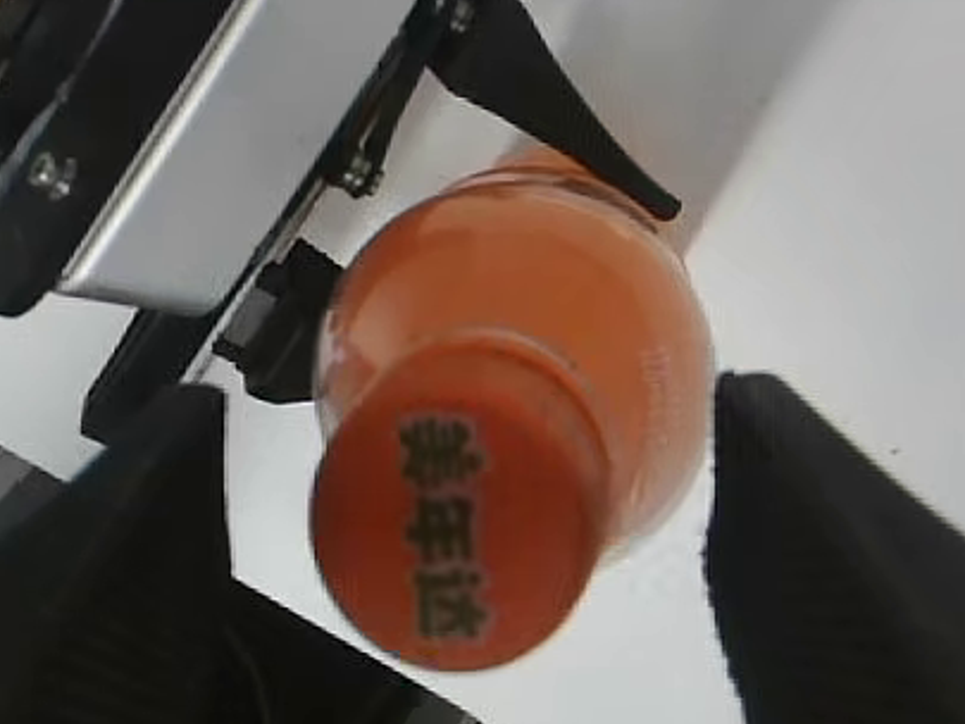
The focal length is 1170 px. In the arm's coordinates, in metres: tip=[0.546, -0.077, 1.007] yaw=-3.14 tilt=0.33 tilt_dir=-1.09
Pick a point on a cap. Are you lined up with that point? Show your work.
Cap: at (458, 517)
Going straight down, the gripper lands at: (471, 470)
Gap right in the picture ~ 0.001 m
Gap up in the picture ~ -0.001 m
Picture right, in the arm's axes = (cos(yaw), sin(yaw)) = (cos(-3.14), sin(-3.14)) = (-1.000, -0.002)
Picture up, in the arm's axes = (-sin(yaw), cos(yaw)) = (0.002, -1.000)
Move = gap right * picture right + gap up * picture up = 0.001 * (-1.000, -0.002) + (-0.001) * (0.002, -1.000) = (-0.001, 0.001) m
Goal = tip + move = (0.546, -0.077) + (-0.001, 0.001) = (0.545, -0.076) m
Distance to move = sqrt((-0.001)**2 + 0.001**2) = 0.001 m
Lined up (within 0.02 m)? 0.001 < 0.02, so yes
